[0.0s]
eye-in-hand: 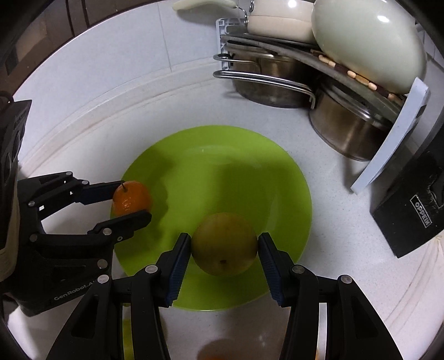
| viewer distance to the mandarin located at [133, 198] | 0.140 meters |
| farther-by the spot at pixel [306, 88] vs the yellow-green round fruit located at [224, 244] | 0.112 meters |
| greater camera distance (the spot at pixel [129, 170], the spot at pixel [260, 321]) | the spot at pixel [129, 170] |
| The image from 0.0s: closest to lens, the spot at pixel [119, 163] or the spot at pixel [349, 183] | the spot at pixel [349, 183] |
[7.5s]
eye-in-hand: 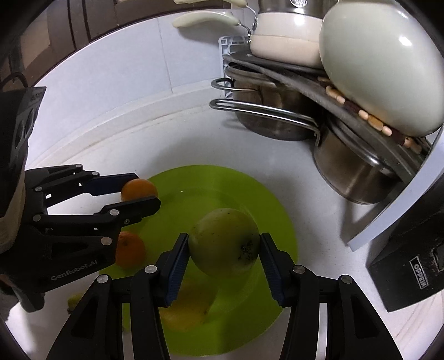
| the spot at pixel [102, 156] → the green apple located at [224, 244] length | 0.348 meters |
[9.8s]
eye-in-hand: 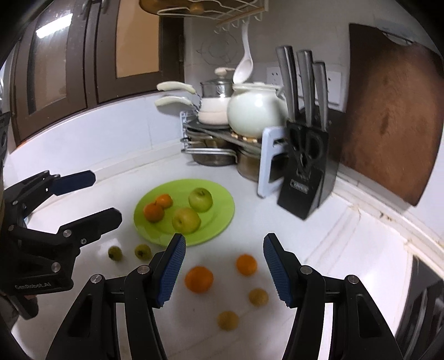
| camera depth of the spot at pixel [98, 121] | 0.419 meters |
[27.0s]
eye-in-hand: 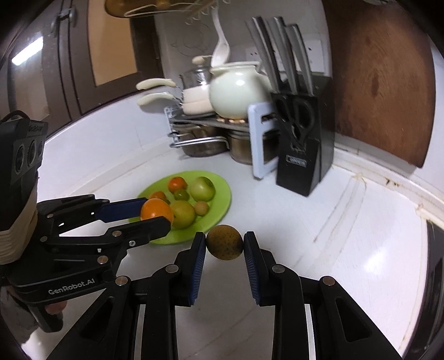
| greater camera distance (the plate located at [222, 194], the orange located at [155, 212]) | the plate |
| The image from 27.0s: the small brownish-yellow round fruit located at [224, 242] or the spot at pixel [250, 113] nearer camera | the small brownish-yellow round fruit located at [224, 242] |
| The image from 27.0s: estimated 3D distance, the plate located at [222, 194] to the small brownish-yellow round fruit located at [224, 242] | 0.226 meters |
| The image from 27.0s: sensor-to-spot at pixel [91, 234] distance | 0.309 meters |
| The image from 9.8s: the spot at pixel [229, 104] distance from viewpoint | 0.369 meters |
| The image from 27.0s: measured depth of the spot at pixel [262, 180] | 0.384 meters |
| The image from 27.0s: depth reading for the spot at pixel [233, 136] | 0.414 meters |
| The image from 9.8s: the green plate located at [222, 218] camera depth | 0.327 meters |
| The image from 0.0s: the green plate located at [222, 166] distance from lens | 0.206 meters |
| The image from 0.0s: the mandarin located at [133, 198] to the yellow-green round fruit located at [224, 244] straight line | 0.097 meters |
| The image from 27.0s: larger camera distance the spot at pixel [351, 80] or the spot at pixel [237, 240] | the spot at pixel [351, 80] |
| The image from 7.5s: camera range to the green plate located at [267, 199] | 0.186 meters |
